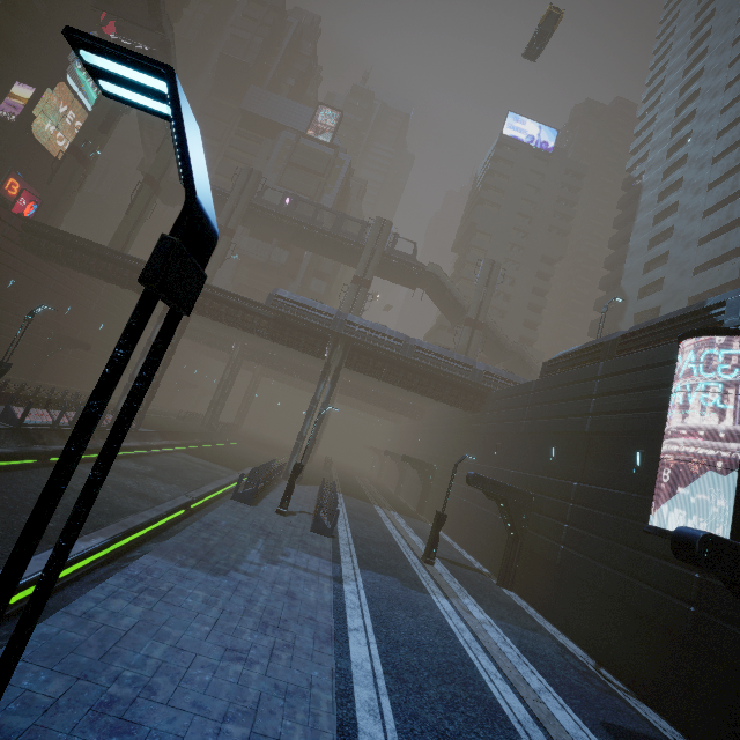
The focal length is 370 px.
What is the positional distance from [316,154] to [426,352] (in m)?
46.4

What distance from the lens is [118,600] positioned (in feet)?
23.4

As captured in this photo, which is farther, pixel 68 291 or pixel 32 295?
pixel 68 291

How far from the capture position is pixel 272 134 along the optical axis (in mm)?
64188

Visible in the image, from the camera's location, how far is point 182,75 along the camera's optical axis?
7312 centimetres

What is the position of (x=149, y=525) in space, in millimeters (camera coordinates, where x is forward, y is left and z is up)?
(13211, 7865, -5553)

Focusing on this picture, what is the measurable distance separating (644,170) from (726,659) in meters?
54.5

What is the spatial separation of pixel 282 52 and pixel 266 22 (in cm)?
524

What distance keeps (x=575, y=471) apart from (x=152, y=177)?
4341 centimetres

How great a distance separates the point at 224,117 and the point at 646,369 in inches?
3359

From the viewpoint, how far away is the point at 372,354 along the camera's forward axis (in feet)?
98.3

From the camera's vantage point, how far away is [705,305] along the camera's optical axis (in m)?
14.0

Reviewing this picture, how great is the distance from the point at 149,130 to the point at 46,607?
48284 mm

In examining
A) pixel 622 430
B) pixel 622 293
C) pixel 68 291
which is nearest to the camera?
pixel 622 430

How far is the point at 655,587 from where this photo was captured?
1187cm

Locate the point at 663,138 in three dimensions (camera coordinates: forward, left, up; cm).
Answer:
(4416, -3498, 2767)

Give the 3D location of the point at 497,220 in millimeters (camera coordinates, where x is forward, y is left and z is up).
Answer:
(62625, -21625, 25344)

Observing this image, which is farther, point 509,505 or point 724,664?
point 509,505

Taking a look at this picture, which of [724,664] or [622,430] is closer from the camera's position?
[724,664]

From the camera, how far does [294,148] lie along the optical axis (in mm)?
59875

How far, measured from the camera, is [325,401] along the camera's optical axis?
96.5 feet

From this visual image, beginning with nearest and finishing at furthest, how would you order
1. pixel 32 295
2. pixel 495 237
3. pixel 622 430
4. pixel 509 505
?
pixel 622 430, pixel 509 505, pixel 32 295, pixel 495 237

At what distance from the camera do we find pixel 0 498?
12.0m
